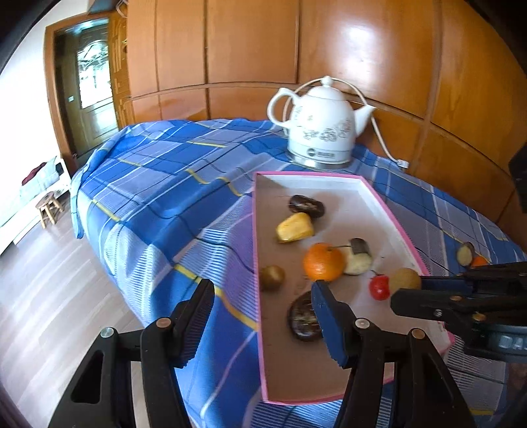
If the camera were pointing due south, would the dark wrinkled fruit near (299, 202) be east or west of the red cherry tomato near (379, 284)? Format: JSON
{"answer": "east"}
To get the red cherry tomato near (379, 284) sliding toward the small brown-green round fruit near (271, 275), which side of it do I hit, right or left, camera view? Format: JSON
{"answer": "right"}
If objects in the photo were listed from top to bottom, which of the dark wrinkled fruit near (299, 202) or the small brown-green round fruit near (271, 275) would come earlier? Format: JSON
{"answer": "the dark wrinkled fruit"}
